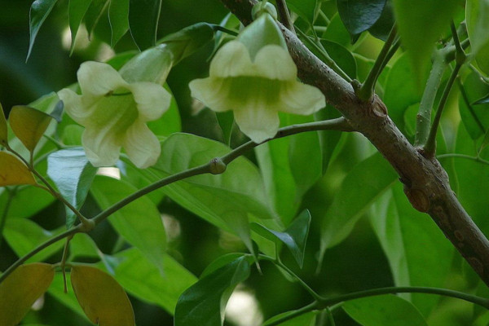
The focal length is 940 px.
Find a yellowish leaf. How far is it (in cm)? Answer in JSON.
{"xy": [28, 125], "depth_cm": 38.3}
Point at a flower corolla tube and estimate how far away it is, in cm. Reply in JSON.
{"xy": [256, 81], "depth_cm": 37.1}
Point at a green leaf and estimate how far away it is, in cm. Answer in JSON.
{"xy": [213, 189], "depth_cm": 44.1}
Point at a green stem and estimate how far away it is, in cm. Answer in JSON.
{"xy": [438, 114], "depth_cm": 37.4}
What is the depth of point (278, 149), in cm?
53.2
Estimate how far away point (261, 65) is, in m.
0.33
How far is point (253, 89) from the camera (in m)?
0.37
